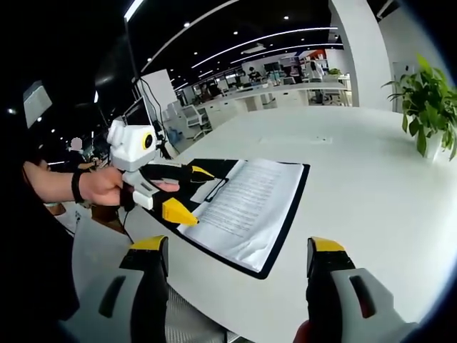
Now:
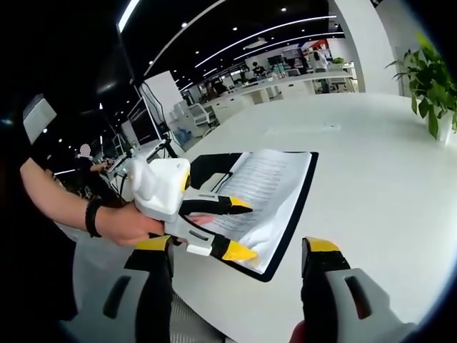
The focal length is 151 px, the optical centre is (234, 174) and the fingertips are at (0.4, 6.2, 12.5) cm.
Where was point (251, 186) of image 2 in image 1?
[247, 192]
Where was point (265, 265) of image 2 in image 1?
[261, 264]
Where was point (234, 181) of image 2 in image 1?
[230, 186]
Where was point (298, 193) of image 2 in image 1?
[290, 201]
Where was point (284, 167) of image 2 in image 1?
[278, 176]
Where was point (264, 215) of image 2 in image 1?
[259, 220]
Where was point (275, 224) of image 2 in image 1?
[269, 229]
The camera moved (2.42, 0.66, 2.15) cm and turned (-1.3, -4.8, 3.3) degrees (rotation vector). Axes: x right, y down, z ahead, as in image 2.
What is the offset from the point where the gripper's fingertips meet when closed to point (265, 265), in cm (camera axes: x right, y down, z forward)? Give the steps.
Match in image 1: (261, 264)
Lens distortion: noticeable, but triangulation still works here
Corrected for the turn = (261, 264) rotated by (1.3, 4.8, -3.3) degrees = (279, 259)
Disparity in x = 279 - 265 = 14 px
Pixels from centre = 279 - 234 = 45 px
Depth = (focal length * move right - pixels from centre * move ahead) / disparity = (151 * 2.42 - 45 * 2.15) / 14 = (365.42 - 96.75) / 14 = 268.67 / 14 = 19.2 cm
Right of the camera ≈ 4.6 cm
Down from the camera ≈ 13.5 cm
From the fingertips = (right, down, depth) - fingertips = (4.6, 13.5, 19.2) - (0.4, 6.2, 12.5) = (4.2, 7.3, 6.7) cm
If I closed now, would that point be between the fingertips? no
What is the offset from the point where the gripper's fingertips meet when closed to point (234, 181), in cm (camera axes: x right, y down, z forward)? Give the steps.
Match in image 1: (230, 186)
Lens distortion: small
Corrected for the turn = (230, 186) rotated by (1.3, 4.8, -3.3) degrees = (243, 182)
Disparity in x = 243 - 234 = 9 px, too small to triangulate
Depth ≈ 36.0 cm
Right of the camera = (x - centre x) * depth / focal length = (234 - 234) * 36.0 / 151 = 0.0 cm
Down from the camera = (y - centre y) * depth / focal length = (181 - 174) * 36.0 / 151 = 1.7 cm
From the fingertips = (right, down, depth) - fingertips = (0.0, 1.7, 36.0) - (0.4, 6.2, 12.5) = (-0.4, -4.5, 23.5) cm
If I closed now, would that point be between the fingertips? no
